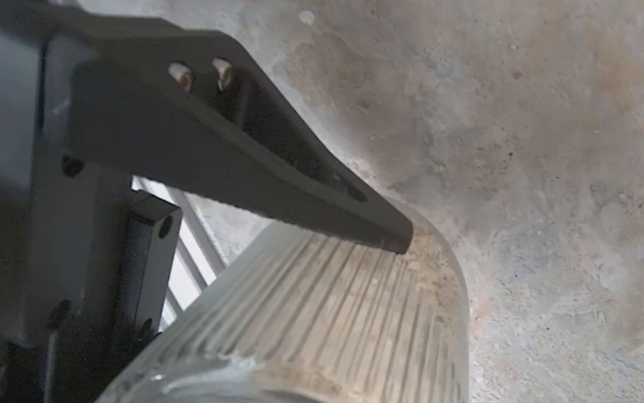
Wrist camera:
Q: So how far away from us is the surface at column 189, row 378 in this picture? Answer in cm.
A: 9.8 cm
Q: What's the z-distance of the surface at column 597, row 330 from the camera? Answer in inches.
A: 9.4 in
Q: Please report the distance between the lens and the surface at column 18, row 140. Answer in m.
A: 0.122 m
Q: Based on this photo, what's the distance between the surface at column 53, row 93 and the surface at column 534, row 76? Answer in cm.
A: 20.4 cm
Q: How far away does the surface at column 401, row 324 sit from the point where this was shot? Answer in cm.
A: 11.9 cm
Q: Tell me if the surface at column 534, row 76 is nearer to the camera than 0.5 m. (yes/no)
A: yes
